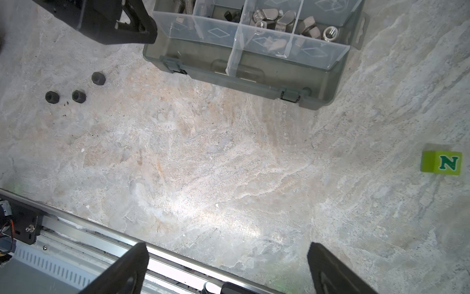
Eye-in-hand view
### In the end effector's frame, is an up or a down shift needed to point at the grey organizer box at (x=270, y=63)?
Up.

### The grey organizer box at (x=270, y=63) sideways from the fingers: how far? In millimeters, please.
Right: 76 millimeters.

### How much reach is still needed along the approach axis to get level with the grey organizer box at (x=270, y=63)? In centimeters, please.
25.1 centimeters.

